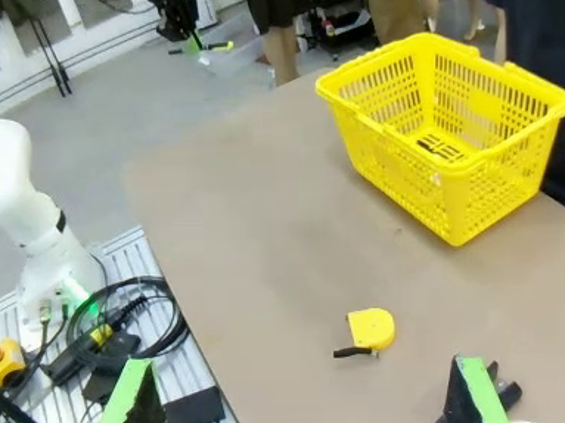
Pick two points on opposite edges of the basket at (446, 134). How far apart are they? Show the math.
Real span ≈ 29.2 cm
Opposite edges: (382, 194), (486, 59)
Span in pixels = √((486 − 382)² + (194 − 59)²) = 170 px
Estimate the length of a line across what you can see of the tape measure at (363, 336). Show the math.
Real span ≈ 6.5 cm
Opposite edges: (361, 309), (366, 355)
Span in pixels = √((366 − 361)² + (355 − 309)²) = 46 px
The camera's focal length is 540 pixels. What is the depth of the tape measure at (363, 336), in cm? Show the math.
Depth = focal length × real span / span in pixels = 540 × 6.5 / 46 = 76.3 cm
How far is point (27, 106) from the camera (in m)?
4.357
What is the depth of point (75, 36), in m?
4.210
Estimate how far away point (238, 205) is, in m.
1.046
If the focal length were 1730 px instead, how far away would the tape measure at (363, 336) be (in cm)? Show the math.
Depth = focal length × real span / span in pixels = 1730 × 6.5 / 46 = 244.5 cm
